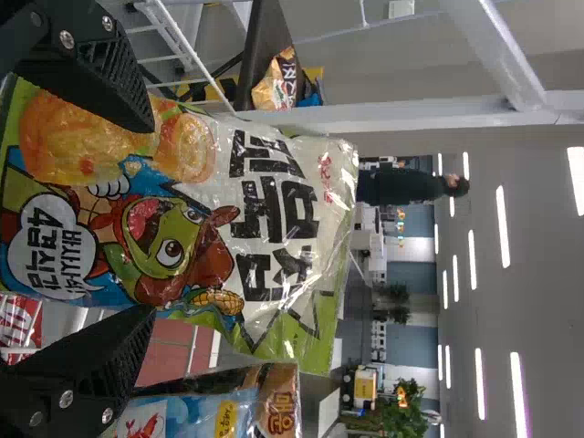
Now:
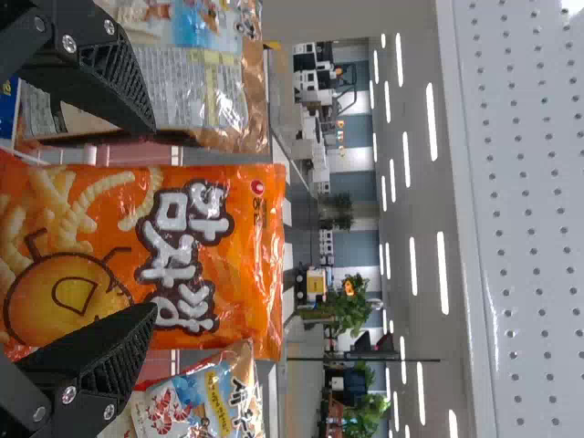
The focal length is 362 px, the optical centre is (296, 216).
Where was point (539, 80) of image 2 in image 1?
out of view
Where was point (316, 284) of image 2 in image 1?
[364, 387]
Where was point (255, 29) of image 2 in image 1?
out of view
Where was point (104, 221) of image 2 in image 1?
out of view
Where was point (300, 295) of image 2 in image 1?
[346, 398]
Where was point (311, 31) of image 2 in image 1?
[378, 144]
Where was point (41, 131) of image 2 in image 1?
out of view
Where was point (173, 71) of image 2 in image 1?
out of view
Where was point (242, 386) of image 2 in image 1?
out of view
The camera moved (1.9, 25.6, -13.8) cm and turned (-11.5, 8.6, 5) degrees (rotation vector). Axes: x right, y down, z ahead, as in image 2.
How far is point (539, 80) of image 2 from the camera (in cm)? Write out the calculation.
In image 1: out of view, so can't triangulate
Estimated depth ≈ 30.7 cm
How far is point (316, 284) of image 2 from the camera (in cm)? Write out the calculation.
In image 1: (364, 387)
Lens distortion: small
Corrected for the turn = (364, 387) rotated by (11.5, -8.6, -5) degrees = (316, 299)
Shift in y = 299 − 284 = 15 px
Pixels from centre = 299 − 216 = 83 px
Depth = (focal length × move down − pixels from centre × move ahead) ÷ shift = (362 × 25.6 − 83 × (-13.8)) ÷ 15 = (9267.2 − (-1145.4)) ÷ 15 = 10412.6 ÷ 15 = 694.2 cm
